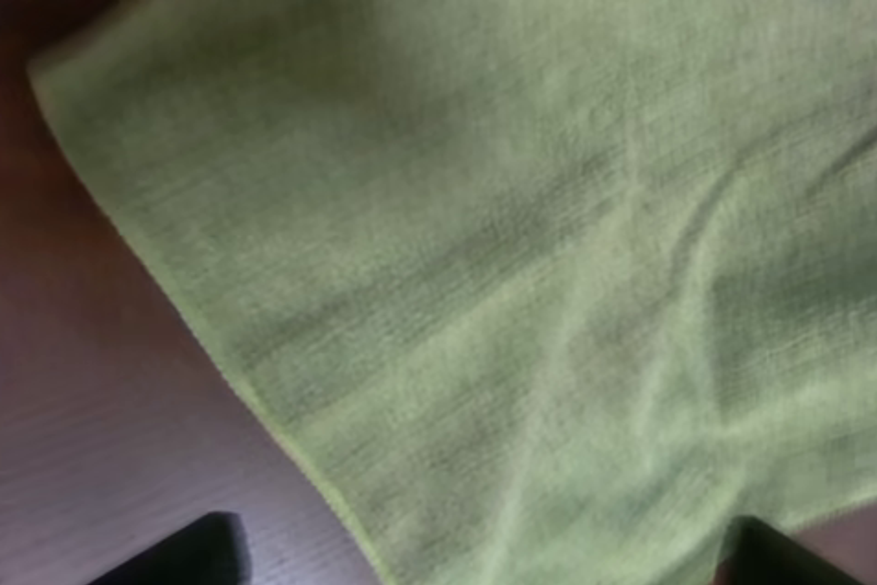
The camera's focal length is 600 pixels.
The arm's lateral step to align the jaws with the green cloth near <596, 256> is 4.7 centimeters right.
